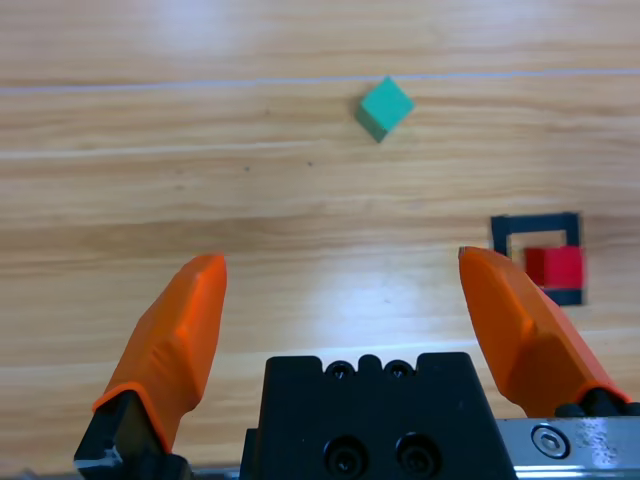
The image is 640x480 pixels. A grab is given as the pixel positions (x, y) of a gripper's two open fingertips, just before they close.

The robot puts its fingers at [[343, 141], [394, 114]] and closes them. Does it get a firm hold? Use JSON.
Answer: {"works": false, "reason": "finger_hits_object"}

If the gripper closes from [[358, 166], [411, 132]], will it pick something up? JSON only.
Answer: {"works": false, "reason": "slips"}

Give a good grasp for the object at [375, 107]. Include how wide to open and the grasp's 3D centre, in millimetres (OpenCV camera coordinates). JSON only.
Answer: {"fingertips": [[360, 94], [402, 136]], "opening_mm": 62, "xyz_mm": [65, -133, 408]}

